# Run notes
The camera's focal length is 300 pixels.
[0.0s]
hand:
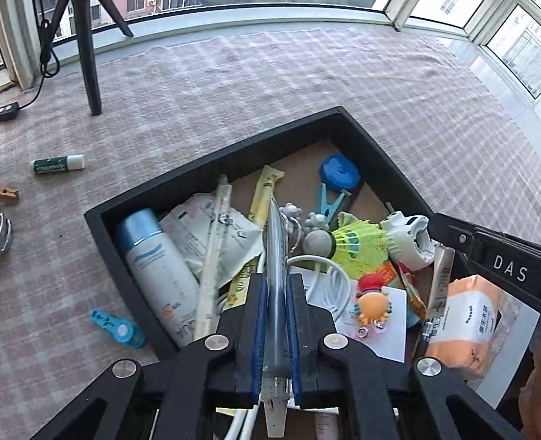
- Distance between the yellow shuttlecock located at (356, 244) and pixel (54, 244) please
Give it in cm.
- Roughly 29.0 centimeters
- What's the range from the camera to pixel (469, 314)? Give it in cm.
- Roughly 23.6 centimeters
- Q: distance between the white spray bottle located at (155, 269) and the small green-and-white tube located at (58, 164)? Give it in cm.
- Roughly 16.9 centimeters
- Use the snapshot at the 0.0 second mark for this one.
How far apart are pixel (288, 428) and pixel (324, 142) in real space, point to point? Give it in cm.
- Roughly 33.7 centimeters
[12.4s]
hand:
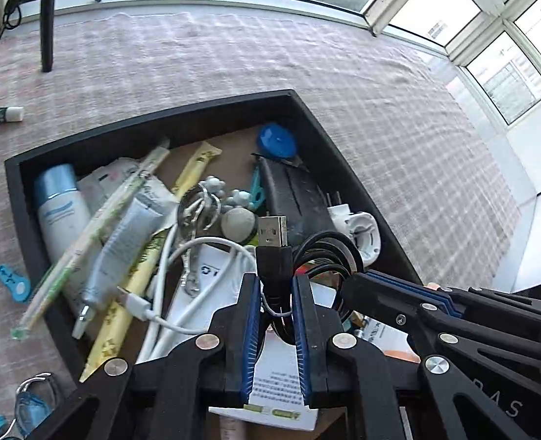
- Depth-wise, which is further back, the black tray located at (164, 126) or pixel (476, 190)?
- Pixel (476, 190)
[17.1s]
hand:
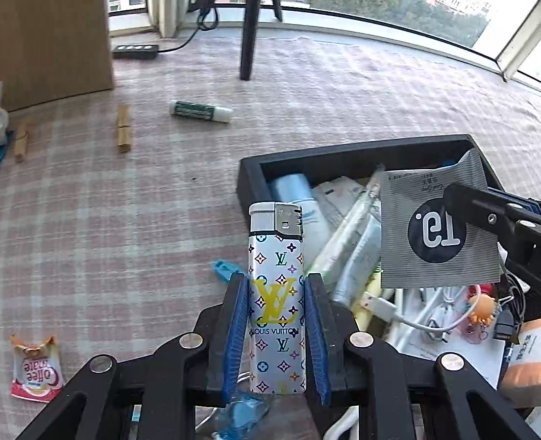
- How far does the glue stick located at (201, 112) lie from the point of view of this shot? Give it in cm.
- Roughly 29.9 centimeters
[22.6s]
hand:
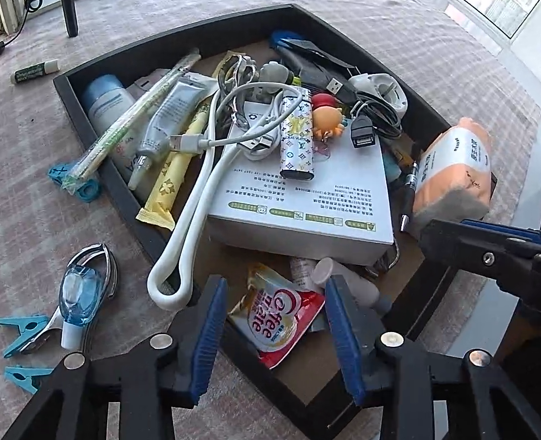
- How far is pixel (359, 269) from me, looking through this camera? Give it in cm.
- Roughly 22.5 centimeters
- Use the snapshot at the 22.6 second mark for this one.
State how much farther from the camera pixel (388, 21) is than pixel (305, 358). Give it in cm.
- Roughly 29.7 centimeters
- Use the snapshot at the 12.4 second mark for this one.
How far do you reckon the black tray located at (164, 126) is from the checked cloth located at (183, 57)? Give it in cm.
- Roughly 16.4 centimeters
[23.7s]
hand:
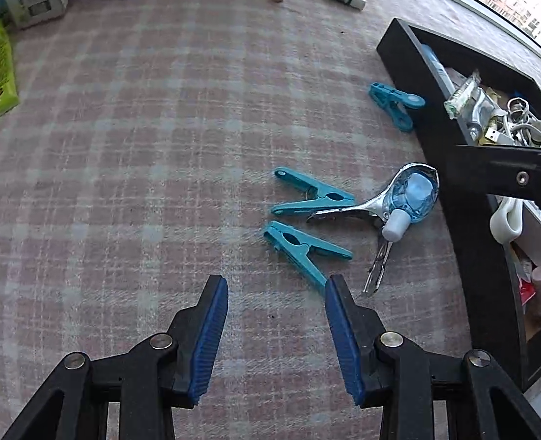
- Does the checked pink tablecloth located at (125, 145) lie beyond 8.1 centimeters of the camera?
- Yes
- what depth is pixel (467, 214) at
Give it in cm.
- Roughly 19.2 centimeters
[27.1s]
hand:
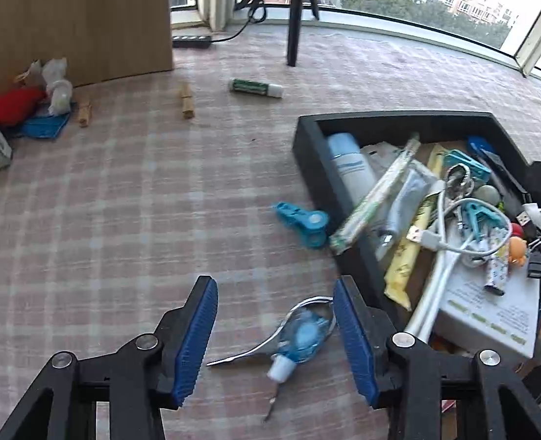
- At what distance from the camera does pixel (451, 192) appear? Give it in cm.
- Roughly 25.1 centimeters
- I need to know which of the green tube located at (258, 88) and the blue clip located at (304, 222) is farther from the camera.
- The green tube
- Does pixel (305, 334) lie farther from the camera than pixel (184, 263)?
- No
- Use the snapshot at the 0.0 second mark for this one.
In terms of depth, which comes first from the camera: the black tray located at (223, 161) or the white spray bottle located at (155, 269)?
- The white spray bottle
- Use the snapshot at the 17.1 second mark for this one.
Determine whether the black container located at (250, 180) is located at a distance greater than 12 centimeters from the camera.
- Yes
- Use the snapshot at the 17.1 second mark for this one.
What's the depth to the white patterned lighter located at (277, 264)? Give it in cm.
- Roughly 12.0 centimeters
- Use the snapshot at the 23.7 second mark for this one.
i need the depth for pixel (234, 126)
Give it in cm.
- Roughly 20.2 centimeters
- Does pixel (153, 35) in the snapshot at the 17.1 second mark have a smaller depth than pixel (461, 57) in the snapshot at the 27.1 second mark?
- Yes
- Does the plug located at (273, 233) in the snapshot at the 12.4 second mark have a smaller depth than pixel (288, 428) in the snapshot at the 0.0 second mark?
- Yes
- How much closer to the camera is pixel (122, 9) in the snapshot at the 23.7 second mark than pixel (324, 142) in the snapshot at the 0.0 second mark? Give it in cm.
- 15.8 centimeters
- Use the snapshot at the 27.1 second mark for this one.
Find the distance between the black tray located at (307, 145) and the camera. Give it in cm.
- Roughly 26.9 centimeters
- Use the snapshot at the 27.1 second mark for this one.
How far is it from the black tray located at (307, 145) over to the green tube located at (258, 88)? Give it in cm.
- Roughly 12.4 centimeters
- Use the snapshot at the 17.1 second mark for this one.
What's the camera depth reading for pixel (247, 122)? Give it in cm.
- Roughly 32.0 centimeters
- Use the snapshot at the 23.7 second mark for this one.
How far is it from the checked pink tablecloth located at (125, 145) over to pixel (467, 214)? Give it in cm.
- Roughly 25.0 centimeters
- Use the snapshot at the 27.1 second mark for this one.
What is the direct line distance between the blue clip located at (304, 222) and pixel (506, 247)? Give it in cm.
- Roughly 18.8 centimeters
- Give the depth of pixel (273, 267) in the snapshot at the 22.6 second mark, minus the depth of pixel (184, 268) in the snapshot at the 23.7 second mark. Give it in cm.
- 5.5 centimeters
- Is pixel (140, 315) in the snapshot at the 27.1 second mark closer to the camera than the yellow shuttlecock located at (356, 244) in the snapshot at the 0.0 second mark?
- Yes
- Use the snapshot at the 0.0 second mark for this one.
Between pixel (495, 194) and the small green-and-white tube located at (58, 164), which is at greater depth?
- Pixel (495, 194)
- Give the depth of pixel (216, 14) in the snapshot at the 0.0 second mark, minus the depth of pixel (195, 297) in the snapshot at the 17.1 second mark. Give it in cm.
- 21.2 centimeters
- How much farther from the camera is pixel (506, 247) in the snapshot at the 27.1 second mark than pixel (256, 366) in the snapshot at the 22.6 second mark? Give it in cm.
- 5.9 centimeters
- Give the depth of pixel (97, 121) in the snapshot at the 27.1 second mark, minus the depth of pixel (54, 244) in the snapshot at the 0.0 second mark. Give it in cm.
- 6.2 centimeters
